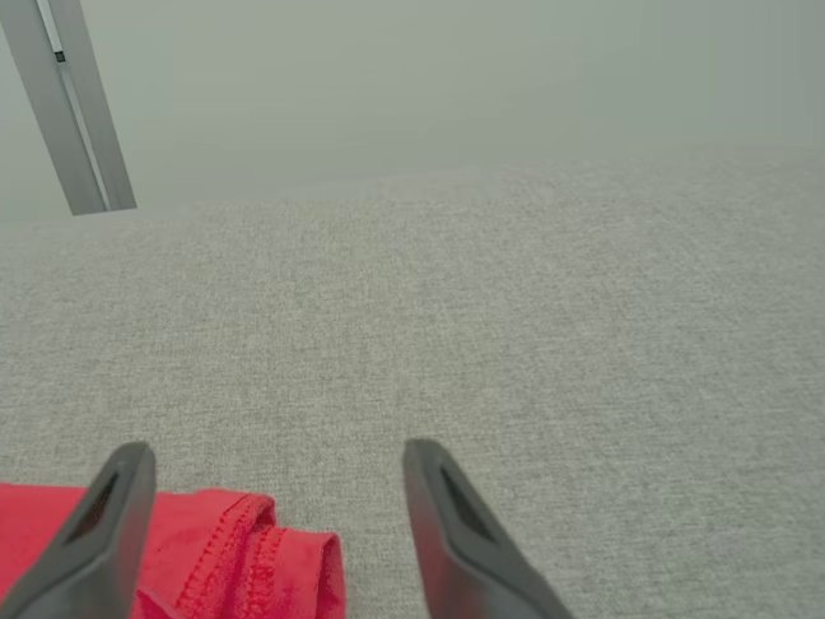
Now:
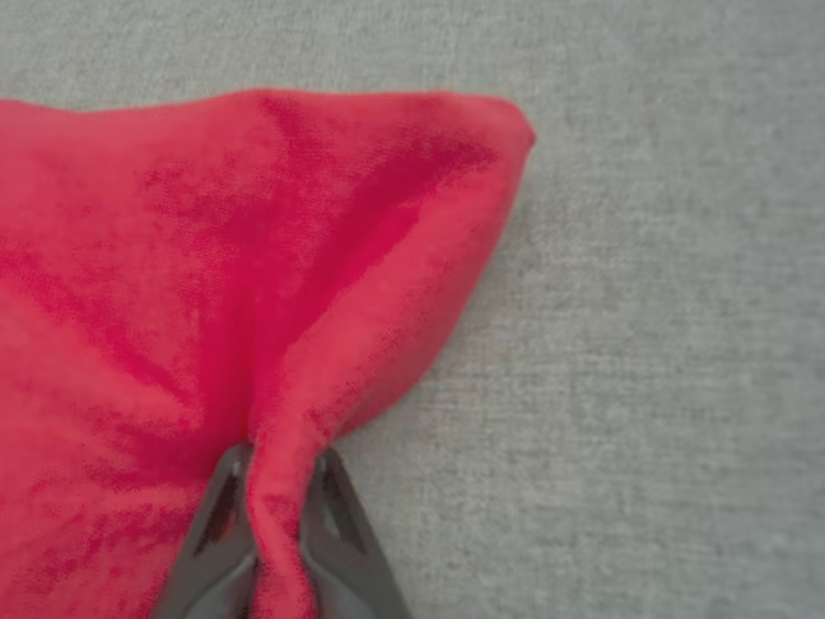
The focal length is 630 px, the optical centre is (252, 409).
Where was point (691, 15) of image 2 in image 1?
[147, 381]
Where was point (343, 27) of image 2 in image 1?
out of view
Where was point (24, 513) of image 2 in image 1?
out of view
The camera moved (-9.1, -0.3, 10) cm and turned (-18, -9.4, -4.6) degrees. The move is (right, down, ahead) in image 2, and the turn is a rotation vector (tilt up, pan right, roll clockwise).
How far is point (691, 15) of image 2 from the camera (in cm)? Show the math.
In image 1: (147, 381)
Lens distortion: too large to triangulate
Depth by eye ≈ 13.0 cm
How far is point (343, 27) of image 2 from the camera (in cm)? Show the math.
In image 1: out of view, so can't triangulate
Depth by eye ≈ 15.4 cm
